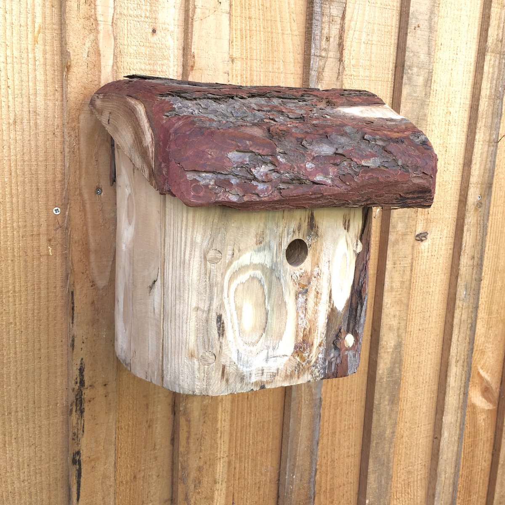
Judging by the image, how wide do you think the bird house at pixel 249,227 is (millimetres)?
Looks like 351 mm.
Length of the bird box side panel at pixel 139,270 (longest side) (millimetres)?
It's about 256 mm long.
